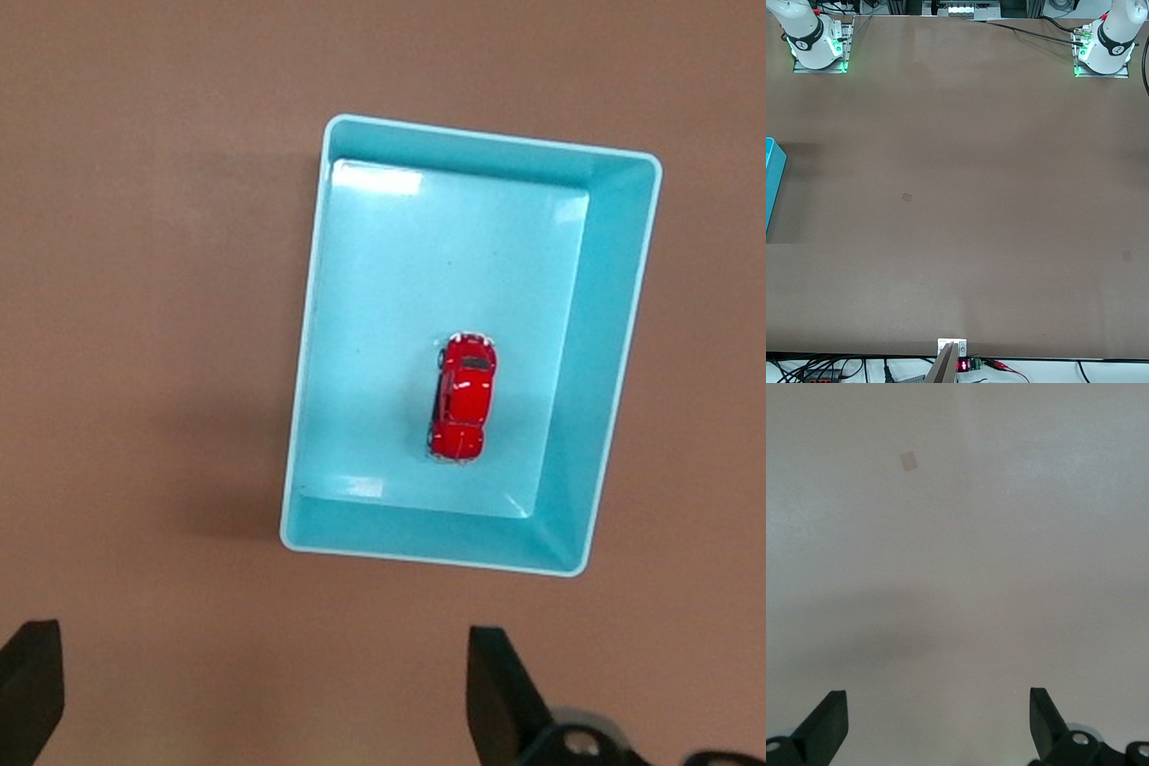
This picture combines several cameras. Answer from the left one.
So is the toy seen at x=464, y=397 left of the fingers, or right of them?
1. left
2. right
2.

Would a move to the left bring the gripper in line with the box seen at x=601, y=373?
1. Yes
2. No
2.

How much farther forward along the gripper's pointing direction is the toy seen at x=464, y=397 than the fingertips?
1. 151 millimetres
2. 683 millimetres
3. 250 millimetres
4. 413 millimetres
4.

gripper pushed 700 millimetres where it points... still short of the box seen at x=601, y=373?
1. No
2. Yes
1.

